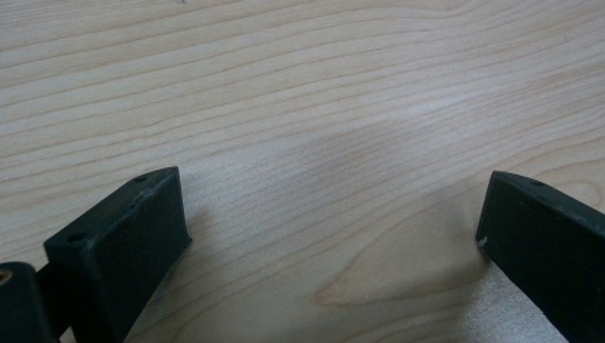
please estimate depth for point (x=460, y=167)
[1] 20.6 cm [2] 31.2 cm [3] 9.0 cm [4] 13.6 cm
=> 4
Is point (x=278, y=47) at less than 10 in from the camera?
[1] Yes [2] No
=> 1
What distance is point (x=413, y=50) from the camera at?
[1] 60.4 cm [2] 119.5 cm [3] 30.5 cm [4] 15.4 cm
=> 4
